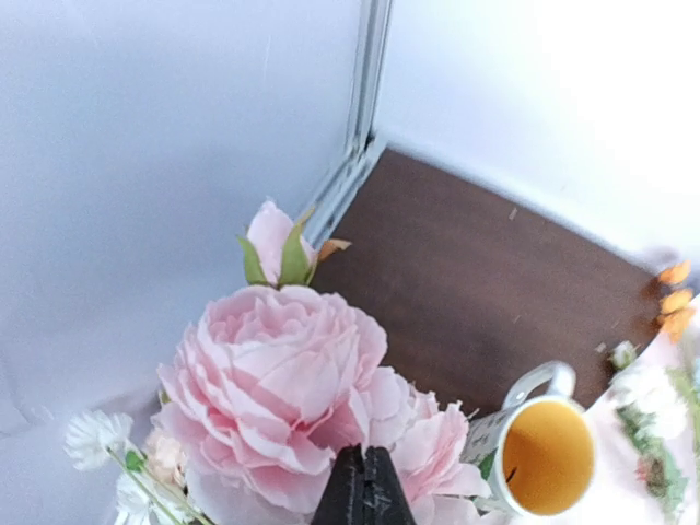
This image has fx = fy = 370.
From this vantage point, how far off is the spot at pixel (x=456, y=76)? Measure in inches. I'd say 16.4 inches.
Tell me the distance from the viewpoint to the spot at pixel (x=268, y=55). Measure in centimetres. The spot at pixel (x=268, y=55) sits about 25.8 centimetres away.
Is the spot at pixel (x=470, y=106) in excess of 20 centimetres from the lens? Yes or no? Yes.
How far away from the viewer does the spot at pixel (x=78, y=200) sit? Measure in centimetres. Looks like 15.4 centimetres.
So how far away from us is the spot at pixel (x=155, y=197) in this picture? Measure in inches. 8.5 inches or so.
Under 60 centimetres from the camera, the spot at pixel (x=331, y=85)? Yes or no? Yes.
